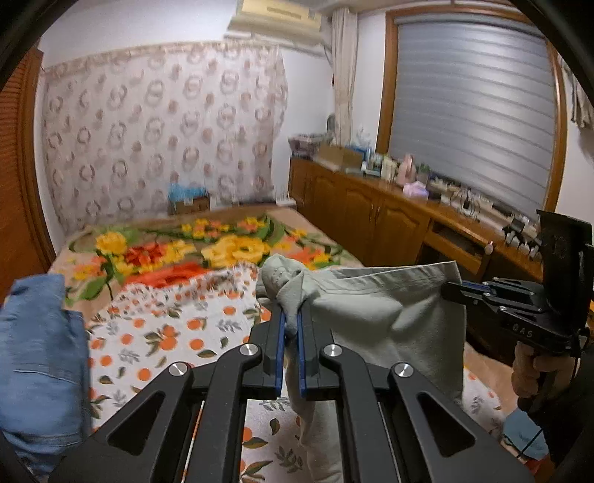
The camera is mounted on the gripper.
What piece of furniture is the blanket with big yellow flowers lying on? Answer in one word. Bed
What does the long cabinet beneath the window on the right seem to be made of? Brown wood
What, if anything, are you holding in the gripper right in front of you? I'm holding a light grey piece of fabric between the gripper's tips.
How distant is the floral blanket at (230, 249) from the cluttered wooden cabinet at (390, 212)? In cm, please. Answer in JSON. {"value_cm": 95.0}
